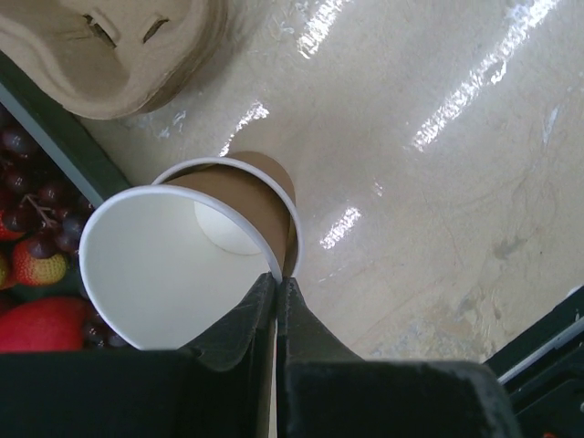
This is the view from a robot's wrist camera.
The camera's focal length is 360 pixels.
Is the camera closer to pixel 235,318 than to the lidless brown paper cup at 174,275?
Yes

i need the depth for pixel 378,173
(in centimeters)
25.7 cm

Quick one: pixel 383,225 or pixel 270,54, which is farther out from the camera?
Pixel 383,225

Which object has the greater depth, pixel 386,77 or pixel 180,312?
Pixel 386,77

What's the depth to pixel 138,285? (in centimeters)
16.5 cm

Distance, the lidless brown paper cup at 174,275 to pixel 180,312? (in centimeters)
2.0 cm

